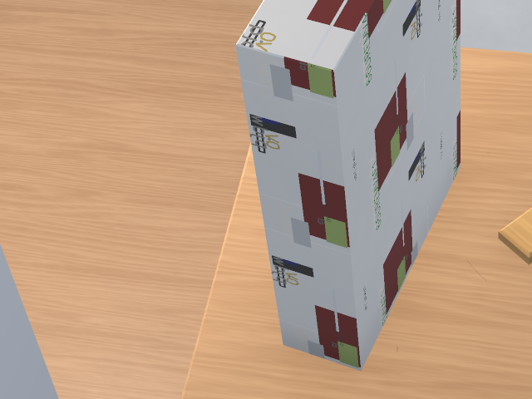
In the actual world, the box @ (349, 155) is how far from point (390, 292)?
Approximately 19.5 cm

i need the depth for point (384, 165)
Approximately 95.7 cm

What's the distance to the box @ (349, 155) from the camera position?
Approximately 88.6 cm

